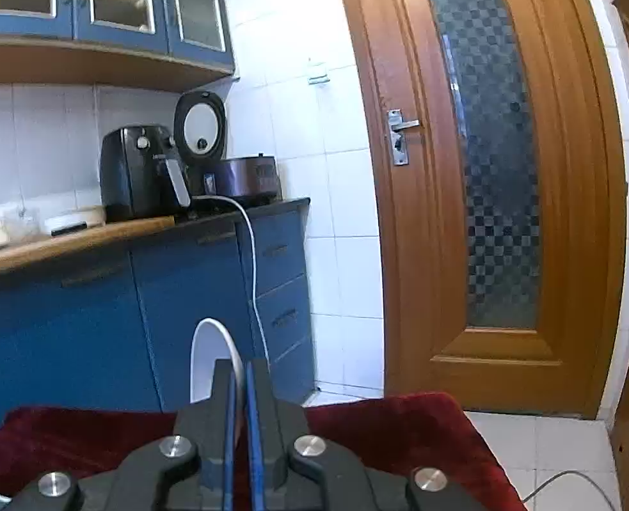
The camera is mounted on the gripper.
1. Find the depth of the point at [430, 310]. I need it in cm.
About 128.2 centimetres.
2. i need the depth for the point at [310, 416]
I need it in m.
About 0.414 metres.
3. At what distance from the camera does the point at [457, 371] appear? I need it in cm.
About 126.2 centimetres.
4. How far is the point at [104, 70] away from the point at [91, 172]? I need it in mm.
About 358 millimetres.
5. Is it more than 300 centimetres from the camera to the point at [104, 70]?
No.
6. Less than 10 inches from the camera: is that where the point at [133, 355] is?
No.
